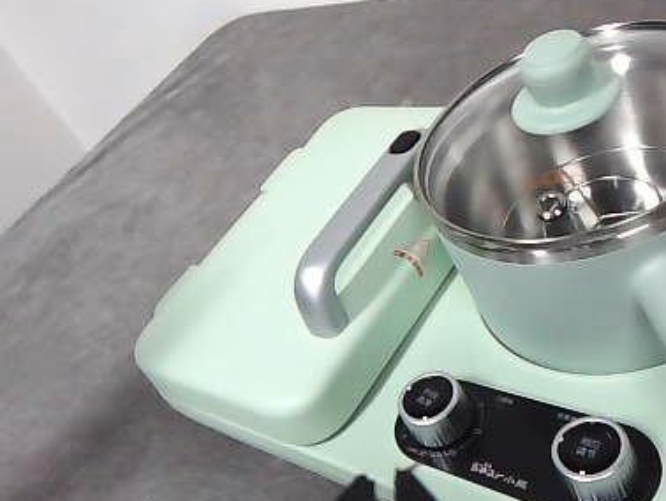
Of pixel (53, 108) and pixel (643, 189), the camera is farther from pixel (53, 108).
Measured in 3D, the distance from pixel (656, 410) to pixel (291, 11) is 82.1 cm.
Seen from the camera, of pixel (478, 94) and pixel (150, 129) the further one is pixel (150, 129).
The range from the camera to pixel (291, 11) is 104.8 cm.
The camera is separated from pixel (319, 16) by 99.5 cm.
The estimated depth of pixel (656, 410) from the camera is 34.5 cm.
